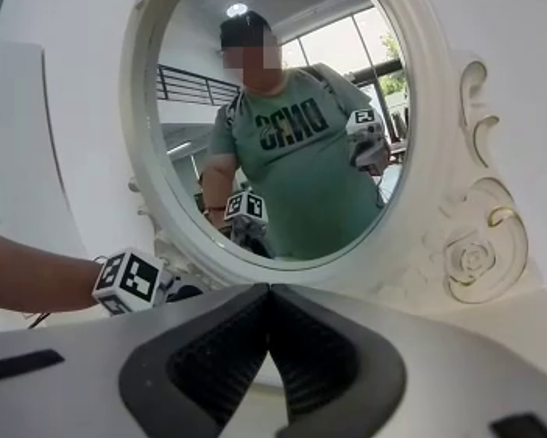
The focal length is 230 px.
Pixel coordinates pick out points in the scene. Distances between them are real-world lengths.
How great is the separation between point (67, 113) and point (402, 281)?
98.3 centimetres

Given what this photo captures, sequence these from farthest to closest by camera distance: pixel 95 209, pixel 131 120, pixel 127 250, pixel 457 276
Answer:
pixel 95 209 → pixel 131 120 → pixel 127 250 → pixel 457 276

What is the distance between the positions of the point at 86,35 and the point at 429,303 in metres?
0.972

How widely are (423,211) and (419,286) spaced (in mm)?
113

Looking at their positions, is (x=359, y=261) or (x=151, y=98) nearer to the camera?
(x=359, y=261)

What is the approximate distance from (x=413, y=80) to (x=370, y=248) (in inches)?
8.33

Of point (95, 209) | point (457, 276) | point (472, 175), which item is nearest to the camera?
point (472, 175)

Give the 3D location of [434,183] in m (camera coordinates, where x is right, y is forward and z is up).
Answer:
(0.183, 0.237, 0.034)

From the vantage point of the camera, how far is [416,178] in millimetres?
243

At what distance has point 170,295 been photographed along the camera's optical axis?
352 mm

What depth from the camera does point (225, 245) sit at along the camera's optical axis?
1.465 ft

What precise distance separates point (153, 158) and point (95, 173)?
0.301m

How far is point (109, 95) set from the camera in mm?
426

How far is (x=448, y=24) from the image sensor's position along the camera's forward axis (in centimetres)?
16.9

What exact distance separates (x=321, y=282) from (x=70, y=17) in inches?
40.62

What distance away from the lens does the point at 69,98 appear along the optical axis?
538mm

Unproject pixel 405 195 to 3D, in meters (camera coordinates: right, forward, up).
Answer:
(0.156, 0.257, 0.023)

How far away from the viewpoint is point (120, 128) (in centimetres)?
43.7

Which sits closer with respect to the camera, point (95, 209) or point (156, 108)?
point (156, 108)

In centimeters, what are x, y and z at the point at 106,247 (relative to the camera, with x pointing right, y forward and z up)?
(-52.2, 65.9, -10.7)

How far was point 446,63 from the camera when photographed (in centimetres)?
18.4

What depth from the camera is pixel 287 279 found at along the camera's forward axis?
0.385 m

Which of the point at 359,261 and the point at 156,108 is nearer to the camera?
the point at 359,261
